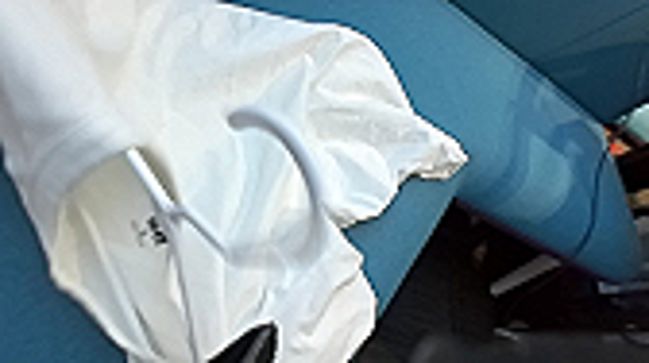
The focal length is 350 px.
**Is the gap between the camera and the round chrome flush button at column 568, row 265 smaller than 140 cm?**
not in the image

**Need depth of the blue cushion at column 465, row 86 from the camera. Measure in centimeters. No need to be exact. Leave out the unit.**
73

